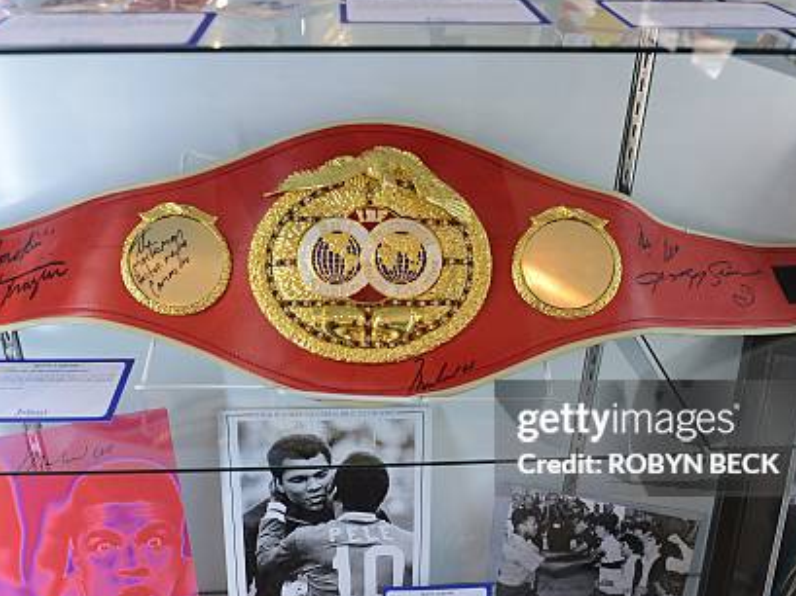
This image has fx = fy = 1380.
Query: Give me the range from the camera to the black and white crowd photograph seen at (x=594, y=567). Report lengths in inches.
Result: The depth is 69.7 inches.
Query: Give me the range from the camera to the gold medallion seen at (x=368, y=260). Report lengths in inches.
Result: The depth is 58.7 inches.
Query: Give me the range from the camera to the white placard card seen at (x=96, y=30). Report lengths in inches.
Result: The depth is 50.4 inches.
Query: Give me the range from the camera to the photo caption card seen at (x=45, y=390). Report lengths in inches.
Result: The depth is 55.6 inches.
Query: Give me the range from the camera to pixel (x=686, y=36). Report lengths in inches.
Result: The depth is 52.2 inches.
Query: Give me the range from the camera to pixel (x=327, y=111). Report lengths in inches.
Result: The depth is 61.3 inches.
